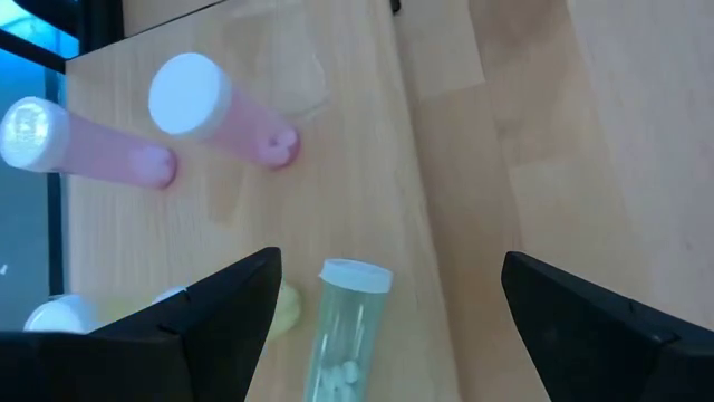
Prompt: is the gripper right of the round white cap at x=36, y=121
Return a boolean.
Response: true

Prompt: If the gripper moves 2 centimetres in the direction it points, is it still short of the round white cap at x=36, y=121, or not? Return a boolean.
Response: true

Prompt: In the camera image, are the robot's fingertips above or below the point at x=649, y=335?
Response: above

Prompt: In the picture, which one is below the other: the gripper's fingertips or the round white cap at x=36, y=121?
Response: the gripper's fingertips

